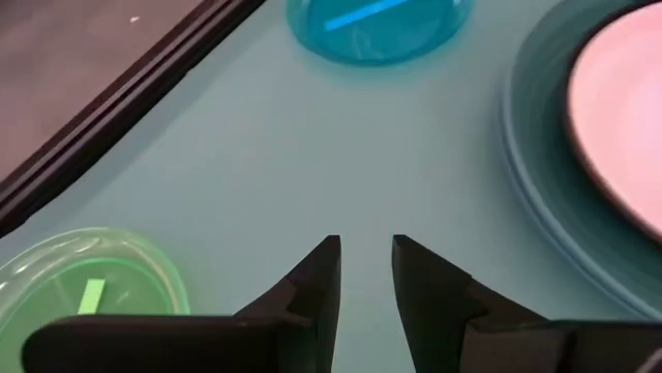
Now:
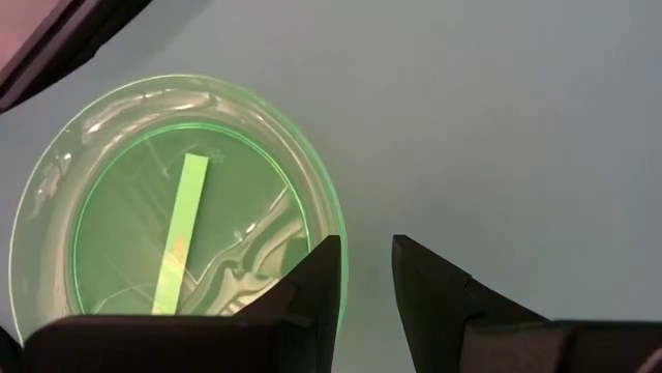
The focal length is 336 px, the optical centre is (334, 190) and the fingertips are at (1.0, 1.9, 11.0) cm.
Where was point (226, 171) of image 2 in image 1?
[117, 288]
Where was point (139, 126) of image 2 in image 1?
[50, 268]
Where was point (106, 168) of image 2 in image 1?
[22, 301]
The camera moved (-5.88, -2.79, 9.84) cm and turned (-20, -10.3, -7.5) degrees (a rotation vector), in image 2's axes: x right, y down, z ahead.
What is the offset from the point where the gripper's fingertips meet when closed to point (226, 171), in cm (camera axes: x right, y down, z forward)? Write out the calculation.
Match in image 1: (117, 288)
Lens distortion: small, but there's too little parallax to triangulate reliably
Estimated depth ≈ 15.0 cm
Right of the camera = (x - centre x) · depth / focal length = (226 - 334) · 15.0 / 336 = -4.8 cm
Down from the camera = (y - centre y) · depth / focal length = (171 - 190) · 15.0 / 336 = -0.8 cm
Offset = (right, down, depth) - fingertips = (-4.8, -0.8, 15.0) - (1.0, 1.9, 11.0) = (-5.8, -2.7, 4.0) cm
If I closed now, would that point be between the fingertips? no
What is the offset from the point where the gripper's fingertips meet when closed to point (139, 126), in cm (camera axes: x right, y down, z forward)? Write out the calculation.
Match in image 1: (50, 268)
Lens distortion: small
Corrected for the turn = (50, 268) rotated by (20, 10.3, 7.5) degrees = (141, 117)
Shift in y = 117 - 126 = -9 px, too small to triangulate
Estimated depth ≈ 16.1 cm
Right of the camera = (x - centre x) · depth / focal length = (139 - 334) · 16.1 / 336 = -9.3 cm
Down from the camera = (y - centre y) · depth / focal length = (126 - 190) · 16.1 / 336 = -3.1 cm
Offset = (right, down, depth) - fingertips = (-9.3, -3.1, 16.1) - (1.0, 1.9, 11.0) = (-10.3, -5.0, 5.1) cm
If I closed now, would that point be between the fingertips? no
